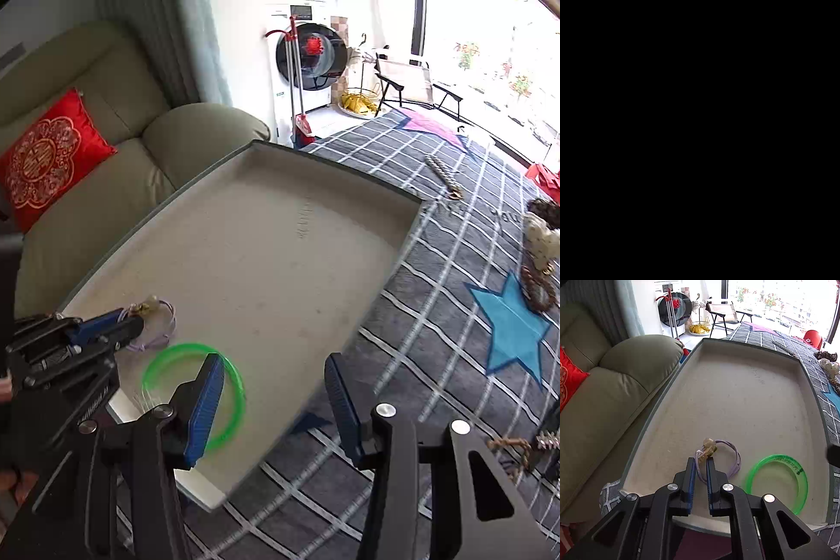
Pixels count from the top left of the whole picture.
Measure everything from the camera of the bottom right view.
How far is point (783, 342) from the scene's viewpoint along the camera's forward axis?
0.337 meters

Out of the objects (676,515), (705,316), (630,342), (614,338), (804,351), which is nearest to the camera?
(676,515)

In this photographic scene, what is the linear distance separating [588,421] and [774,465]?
458 mm

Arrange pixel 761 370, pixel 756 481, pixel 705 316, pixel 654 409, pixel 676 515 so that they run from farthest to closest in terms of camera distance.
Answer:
1. pixel 705 316
2. pixel 761 370
3. pixel 654 409
4. pixel 756 481
5. pixel 676 515

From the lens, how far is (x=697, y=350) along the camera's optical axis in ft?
0.732

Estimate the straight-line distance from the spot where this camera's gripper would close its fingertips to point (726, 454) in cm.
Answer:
2.7

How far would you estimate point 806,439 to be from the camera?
13.8 centimetres

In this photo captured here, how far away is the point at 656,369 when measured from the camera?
1.282ft

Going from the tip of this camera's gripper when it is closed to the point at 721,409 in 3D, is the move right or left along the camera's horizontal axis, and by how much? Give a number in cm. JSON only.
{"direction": "right", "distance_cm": 2.7}

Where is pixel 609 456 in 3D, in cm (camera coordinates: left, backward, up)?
(29.4, -34.7, -11.4)

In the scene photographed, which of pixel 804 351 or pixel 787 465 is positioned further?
pixel 804 351

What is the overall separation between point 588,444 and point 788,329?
2526 millimetres

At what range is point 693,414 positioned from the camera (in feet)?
0.540

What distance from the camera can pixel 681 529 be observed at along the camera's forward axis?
9.5cm

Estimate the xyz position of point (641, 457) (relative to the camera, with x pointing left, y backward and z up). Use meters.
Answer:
(0.059, -0.119, -0.036)

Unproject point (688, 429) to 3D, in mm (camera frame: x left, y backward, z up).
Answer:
(13, -153, -11)

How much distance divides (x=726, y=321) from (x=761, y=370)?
155.9 cm

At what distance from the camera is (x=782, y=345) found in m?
0.306

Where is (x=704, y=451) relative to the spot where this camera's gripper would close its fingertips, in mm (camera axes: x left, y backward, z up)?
(-3, -1, 11)

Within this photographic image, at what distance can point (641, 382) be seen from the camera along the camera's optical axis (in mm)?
372

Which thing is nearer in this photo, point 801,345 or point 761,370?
point 761,370

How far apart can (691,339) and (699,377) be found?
171.3cm

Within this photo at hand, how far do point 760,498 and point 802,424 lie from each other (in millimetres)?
145

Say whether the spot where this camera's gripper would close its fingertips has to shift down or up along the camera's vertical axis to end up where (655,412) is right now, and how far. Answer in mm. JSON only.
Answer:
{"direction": "up", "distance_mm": 51}

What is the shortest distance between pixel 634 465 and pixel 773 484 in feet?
0.467

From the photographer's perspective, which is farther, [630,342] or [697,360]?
[630,342]

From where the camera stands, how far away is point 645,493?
0.110m
